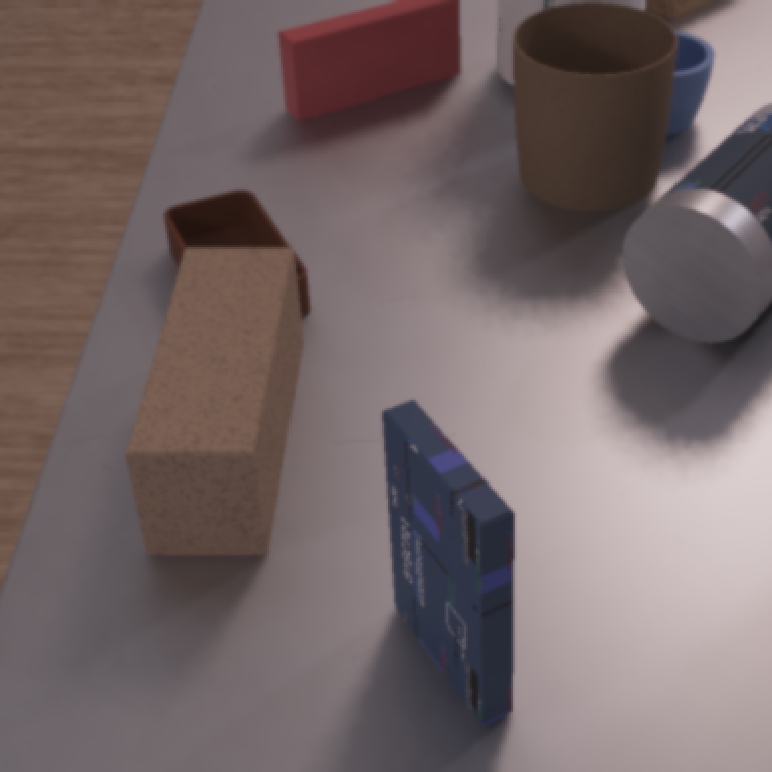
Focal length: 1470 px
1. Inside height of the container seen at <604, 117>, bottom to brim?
6.4 cm.
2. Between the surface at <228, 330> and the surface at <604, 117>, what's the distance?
20.2 cm.
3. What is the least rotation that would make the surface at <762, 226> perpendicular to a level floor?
46 deg.
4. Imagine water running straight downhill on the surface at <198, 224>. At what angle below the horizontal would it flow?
89 deg.
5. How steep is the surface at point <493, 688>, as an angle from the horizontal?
90 deg.
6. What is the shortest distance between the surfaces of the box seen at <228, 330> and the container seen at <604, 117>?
14.0 cm.
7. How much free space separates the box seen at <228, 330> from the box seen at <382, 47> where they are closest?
17.8 cm.
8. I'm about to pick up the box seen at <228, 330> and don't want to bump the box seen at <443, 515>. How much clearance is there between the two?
4.9 cm.
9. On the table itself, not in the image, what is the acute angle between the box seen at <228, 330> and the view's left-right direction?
87 deg.
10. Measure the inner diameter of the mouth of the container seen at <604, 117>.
6.9 cm.
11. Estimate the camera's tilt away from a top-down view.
51 deg.
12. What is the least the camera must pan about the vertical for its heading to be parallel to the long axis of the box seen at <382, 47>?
64 deg.
